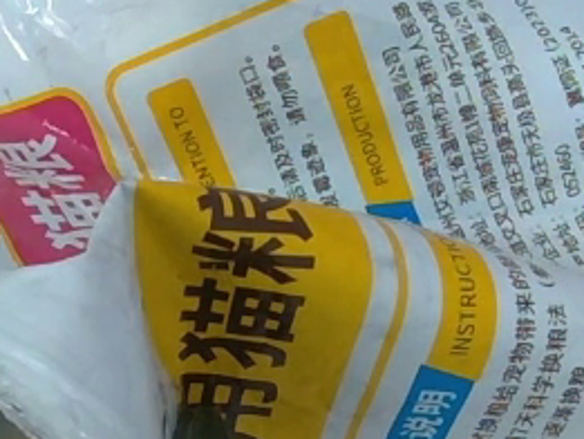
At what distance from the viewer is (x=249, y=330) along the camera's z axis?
0.150m

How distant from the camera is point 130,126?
0.179m

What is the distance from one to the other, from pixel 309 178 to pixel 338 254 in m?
0.039

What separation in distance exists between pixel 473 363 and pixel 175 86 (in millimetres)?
75

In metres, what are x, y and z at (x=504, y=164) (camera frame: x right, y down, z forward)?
(0.043, -0.011, 0.205)

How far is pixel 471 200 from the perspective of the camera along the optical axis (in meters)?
0.201

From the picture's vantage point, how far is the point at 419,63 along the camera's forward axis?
0.653 ft

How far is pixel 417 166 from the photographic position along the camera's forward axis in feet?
0.644

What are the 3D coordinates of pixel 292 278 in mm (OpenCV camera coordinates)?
(0, 9, 149)

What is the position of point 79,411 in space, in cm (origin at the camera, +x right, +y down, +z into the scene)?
(-2.3, 2.1, 10.1)

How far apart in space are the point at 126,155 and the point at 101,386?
3.06 inches

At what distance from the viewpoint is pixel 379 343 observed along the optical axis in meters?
0.157

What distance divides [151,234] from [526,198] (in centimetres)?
9.5

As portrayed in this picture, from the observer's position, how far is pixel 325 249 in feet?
0.492

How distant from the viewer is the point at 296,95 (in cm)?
18.9

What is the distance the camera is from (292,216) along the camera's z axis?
15.0cm

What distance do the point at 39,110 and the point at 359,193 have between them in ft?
0.207

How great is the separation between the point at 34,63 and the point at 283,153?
0.163ft
